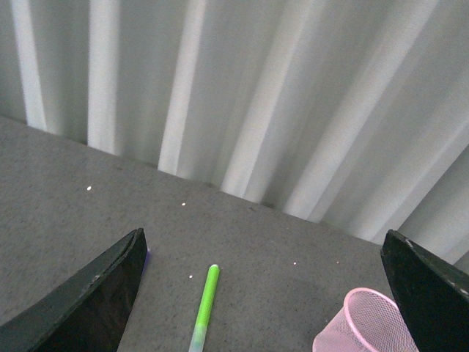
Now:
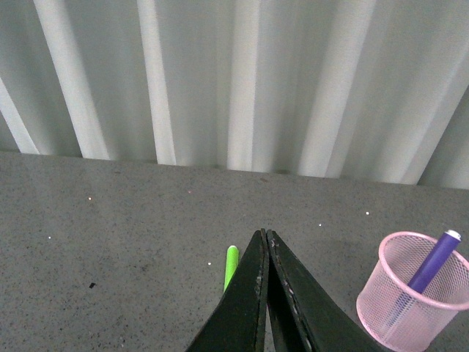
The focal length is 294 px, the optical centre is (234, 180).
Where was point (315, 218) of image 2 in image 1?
[291, 256]
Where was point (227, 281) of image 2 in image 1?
[205, 297]
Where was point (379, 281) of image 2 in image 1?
[339, 327]
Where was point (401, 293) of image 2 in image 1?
[356, 342]
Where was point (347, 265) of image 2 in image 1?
[312, 306]
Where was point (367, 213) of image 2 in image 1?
[337, 262]
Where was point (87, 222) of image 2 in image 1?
[83, 210]
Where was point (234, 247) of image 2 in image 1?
[216, 266]
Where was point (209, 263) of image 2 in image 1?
[190, 276]
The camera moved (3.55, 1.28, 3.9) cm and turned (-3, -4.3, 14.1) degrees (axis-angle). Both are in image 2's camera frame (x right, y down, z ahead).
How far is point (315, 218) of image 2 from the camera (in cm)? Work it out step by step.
Same point in image 1: (291, 256)
Lens distortion: small
Corrected for the turn = (291, 256) rotated by (3, 4.3, -14.1) degrees = (329, 222)
Shift in x = 329 − 315 = 14 px
Pixels from centre = 329 − 234 = 95 px
Depth = (focal length × move right − pixels from centre × move ahead) ÷ shift = (294 × 3.55 − 95 × 3.9) ÷ 14 = (1043.7 − 370.5) ÷ 14 = 673.2 ÷ 14 = 48.1 cm
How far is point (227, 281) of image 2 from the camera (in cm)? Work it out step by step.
Same point in image 1: (205, 297)
Lens distortion: small
Corrected for the turn = (205, 297) rotated by (3, 4.3, -14.1) degrees = (254, 280)
Shift in x = 254 − 227 = 27 px
Pixels from centre = 254 − 234 = 20 px
Depth = (focal length × move right − pixels from centre × move ahead) ÷ shift = (294 × 3.55 − 20 × 3.9) ÷ 27 = (1043.7 − 78) ÷ 27 = 965.7 ÷ 27 = 35.8 cm
